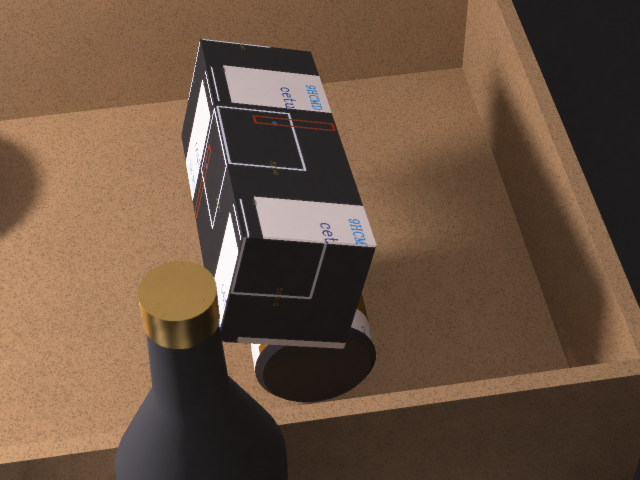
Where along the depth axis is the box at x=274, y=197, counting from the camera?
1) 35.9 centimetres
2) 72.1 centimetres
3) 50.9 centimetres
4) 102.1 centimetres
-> 2
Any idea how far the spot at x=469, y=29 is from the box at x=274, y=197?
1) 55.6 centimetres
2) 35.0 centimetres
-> 2
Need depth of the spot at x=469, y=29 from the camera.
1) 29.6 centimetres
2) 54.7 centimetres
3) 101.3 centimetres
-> 3
